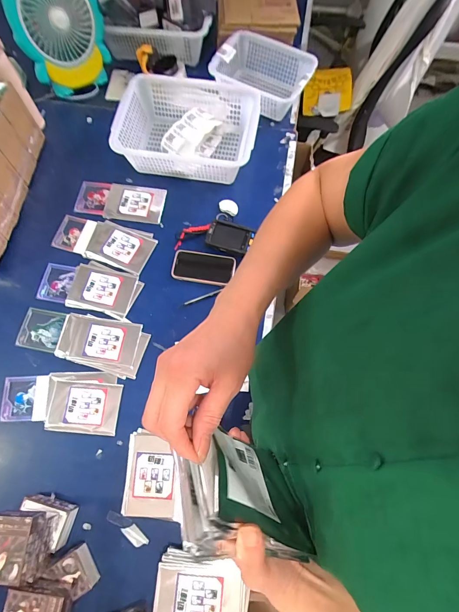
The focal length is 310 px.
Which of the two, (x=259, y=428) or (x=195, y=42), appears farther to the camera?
(x=195, y=42)

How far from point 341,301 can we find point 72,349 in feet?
2.131

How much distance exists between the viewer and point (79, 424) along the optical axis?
64.4cm

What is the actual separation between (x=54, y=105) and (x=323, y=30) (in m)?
1.736

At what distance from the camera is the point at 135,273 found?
798mm

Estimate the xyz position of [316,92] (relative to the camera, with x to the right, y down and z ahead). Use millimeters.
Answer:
(366, -890, 1446)

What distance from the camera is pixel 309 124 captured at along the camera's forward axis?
1221 mm

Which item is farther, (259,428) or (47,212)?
(47,212)

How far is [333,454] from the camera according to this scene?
22.9 centimetres

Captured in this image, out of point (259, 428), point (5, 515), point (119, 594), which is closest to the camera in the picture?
point (259, 428)

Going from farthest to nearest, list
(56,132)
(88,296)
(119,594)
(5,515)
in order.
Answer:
(56,132)
(88,296)
(119,594)
(5,515)

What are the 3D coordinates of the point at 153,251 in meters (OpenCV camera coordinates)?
(-0.201, -0.134, 0.823)

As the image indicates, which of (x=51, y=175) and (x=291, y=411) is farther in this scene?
(x=51, y=175)

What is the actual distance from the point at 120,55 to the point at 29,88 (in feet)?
1.031

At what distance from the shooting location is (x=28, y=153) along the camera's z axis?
0.892 metres

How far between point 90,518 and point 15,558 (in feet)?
0.500

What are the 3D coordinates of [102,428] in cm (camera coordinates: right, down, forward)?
(-27.9, 27.1, 64.1)

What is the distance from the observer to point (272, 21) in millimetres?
1057

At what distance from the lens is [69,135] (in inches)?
39.76

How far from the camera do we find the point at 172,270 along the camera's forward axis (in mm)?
782

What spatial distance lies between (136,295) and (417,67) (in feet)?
4.082

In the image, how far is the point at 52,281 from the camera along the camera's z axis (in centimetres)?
78.4

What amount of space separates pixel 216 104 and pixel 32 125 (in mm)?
518
